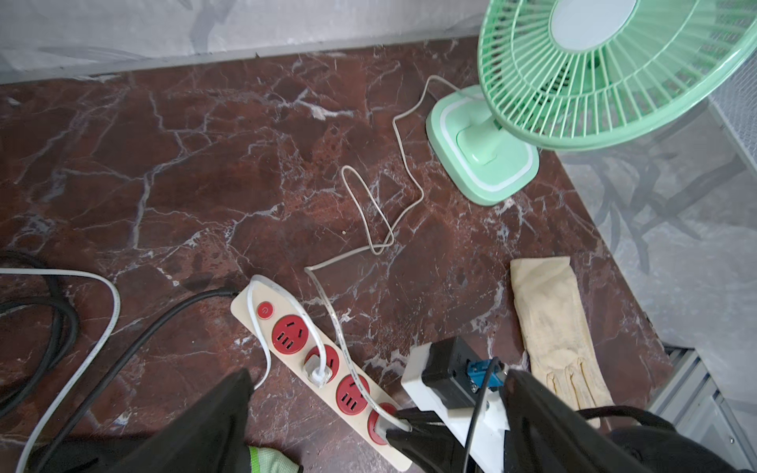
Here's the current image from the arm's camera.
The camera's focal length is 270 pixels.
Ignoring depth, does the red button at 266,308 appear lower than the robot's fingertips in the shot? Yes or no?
No.
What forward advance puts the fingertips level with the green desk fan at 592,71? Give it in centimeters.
22 cm more.
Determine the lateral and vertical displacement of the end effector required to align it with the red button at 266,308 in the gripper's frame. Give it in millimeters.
The gripper should go 116 mm left and 103 mm down.
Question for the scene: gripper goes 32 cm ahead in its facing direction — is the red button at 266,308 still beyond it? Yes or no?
No
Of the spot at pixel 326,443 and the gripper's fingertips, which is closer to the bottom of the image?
The spot at pixel 326,443 is closer to the bottom edge than the gripper's fingertips.
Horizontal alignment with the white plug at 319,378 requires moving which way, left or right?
Confirmed: left.
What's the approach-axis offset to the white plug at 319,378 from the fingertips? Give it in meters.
Roughly 0.11 m ahead of the tips.
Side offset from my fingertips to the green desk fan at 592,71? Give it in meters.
That's 0.20 m right.
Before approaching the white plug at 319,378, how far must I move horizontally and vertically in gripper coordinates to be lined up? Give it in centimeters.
To center the white plug at 319,378 on the tool axis, the gripper moves 6 cm left and 15 cm down.
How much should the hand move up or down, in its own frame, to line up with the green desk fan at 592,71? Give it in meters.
The gripper should go 0.10 m up.
